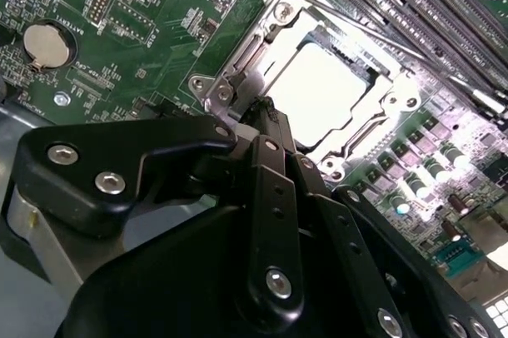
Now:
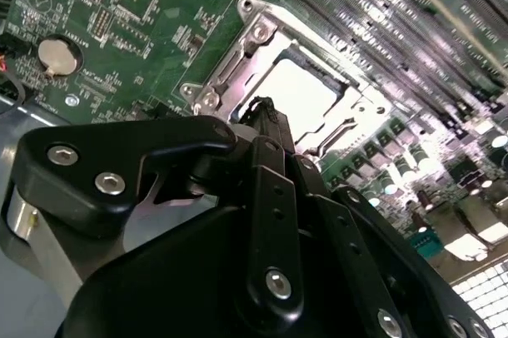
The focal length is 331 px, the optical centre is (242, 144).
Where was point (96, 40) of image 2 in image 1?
[92, 26]
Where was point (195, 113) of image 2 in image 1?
[205, 110]
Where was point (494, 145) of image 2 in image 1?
out of view
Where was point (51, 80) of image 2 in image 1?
[38, 74]
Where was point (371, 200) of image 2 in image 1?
[398, 205]
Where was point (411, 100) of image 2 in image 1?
[445, 90]
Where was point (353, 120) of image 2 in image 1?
[383, 114]
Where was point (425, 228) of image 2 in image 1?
[458, 237]
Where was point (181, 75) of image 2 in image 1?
[190, 66]
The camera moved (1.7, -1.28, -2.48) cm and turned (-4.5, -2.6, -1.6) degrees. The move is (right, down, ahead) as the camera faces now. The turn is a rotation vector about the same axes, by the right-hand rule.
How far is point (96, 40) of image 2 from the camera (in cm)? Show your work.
In image 1: (92, 26)
Lens distortion: small
With the camera's turn undone = (92, 26) rotated by (4.5, 2.6, 1.6) degrees = (109, -6)
Parallax in y = -6 - 40 = -46 px
Pixels from centre = -6 - 144 = -150 px
Depth = (focal length · move down - pixels from centre · move ahead) / parallax = (331 · (-1.28) - (-150) · (-2.48)) / (-46) = (-423.68 - 372) / (-46) = -795.68 / (-46) = 17.3 cm
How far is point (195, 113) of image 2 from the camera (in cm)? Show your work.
In image 1: (205, 110)
Lens distortion: small
With the camera's turn undone = (205, 110) rotated by (4.5, 2.6, 1.6) degrees = (221, 83)
Parallax in y = 83 - 113 = -30 px
Pixels from centre = 83 - 144 = -61 px
Depth = (focal length · move down - pixels from centre · move ahead) / parallax = (331 · (-1.28) - (-61) · (-2.48)) / (-30) = (-423.68 - 151.28) / (-30) = -574.96 / (-30) = 19.2 cm
